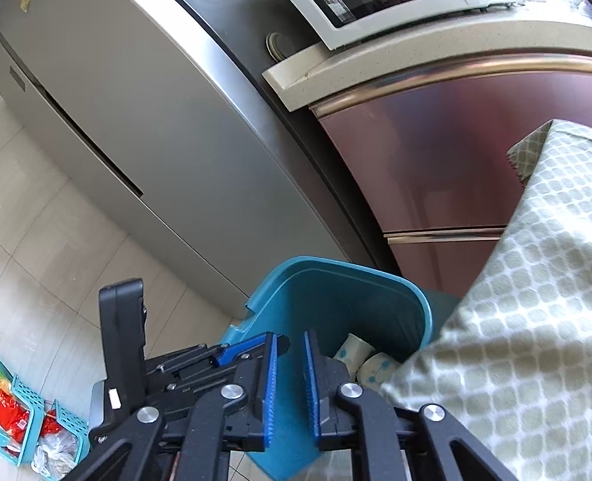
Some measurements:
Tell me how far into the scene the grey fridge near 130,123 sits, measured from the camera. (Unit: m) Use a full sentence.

Seen from the camera, the grey fridge near 130,123 lies at a depth of 0.460 m.

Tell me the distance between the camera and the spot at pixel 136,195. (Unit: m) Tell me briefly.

The depth of the spot at pixel 136,195 is 0.713 m.

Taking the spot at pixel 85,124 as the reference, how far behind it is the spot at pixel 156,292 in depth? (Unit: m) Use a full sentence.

The spot at pixel 156,292 sits deeper in the scene than the spot at pixel 85,124, by 0.625 m.

